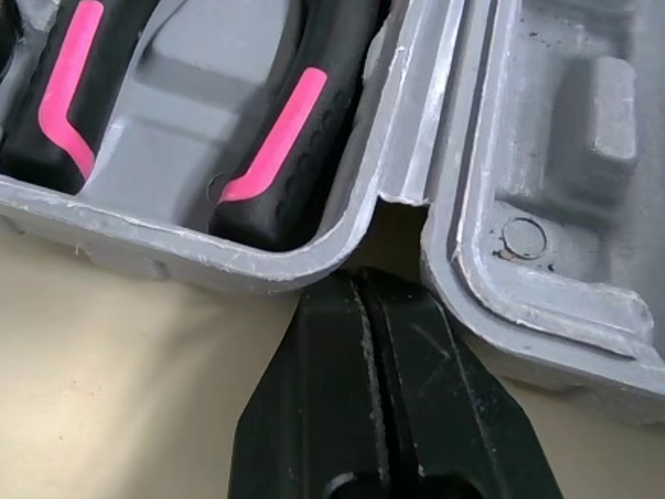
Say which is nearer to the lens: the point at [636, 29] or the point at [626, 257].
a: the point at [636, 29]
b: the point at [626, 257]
b
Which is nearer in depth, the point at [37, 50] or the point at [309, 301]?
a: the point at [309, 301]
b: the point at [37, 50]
a
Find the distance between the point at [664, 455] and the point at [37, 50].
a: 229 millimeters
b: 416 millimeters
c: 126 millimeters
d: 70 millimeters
c
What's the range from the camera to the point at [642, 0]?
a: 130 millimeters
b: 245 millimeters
a
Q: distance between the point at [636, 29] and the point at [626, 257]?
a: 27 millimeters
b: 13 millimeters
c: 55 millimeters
c
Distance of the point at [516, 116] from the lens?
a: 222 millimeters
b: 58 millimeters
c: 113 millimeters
c
